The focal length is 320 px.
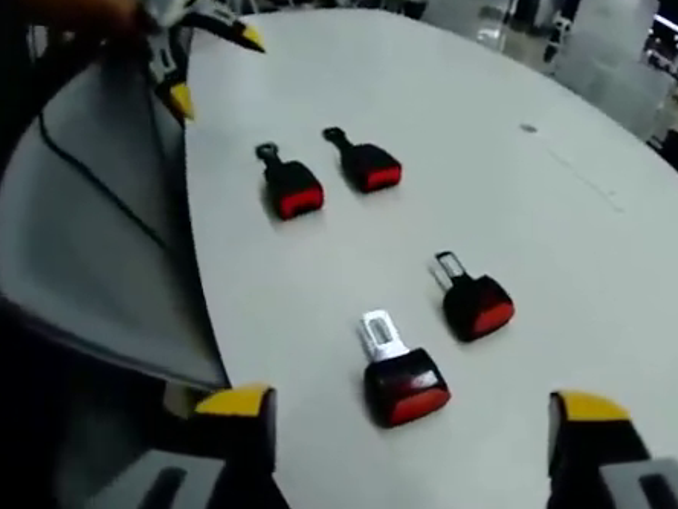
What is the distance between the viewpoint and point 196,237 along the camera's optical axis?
31.5 cm

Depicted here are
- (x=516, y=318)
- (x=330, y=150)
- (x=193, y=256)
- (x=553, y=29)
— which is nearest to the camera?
(x=516, y=318)

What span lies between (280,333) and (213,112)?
1.437 ft

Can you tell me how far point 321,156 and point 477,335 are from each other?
0.292 m

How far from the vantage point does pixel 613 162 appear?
19.58 inches

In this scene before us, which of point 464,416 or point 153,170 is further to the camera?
point 153,170

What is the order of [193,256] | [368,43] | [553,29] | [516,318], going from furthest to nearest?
[553,29]
[368,43]
[193,256]
[516,318]

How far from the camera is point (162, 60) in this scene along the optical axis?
29.5 cm

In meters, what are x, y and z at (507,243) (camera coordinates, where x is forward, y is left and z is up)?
(0.322, -0.185, 0.012)

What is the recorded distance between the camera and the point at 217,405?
0.304ft

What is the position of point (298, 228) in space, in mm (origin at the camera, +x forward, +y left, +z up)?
(326, 41, 26)

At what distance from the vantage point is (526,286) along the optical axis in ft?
0.934

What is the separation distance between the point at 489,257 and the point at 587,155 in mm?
447

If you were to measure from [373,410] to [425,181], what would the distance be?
0.919ft

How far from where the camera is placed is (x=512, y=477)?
17.1 centimetres

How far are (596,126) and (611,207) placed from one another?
0.455 m

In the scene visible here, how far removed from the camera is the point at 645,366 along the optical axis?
0.213 m

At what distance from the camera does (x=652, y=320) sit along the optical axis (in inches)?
9.78

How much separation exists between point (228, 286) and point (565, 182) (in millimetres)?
500

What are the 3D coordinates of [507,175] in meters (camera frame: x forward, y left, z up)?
(0.410, -0.240, 0.117)

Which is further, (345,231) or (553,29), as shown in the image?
(553,29)

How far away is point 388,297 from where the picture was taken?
0.277 m

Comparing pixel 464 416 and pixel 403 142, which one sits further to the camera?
pixel 403 142
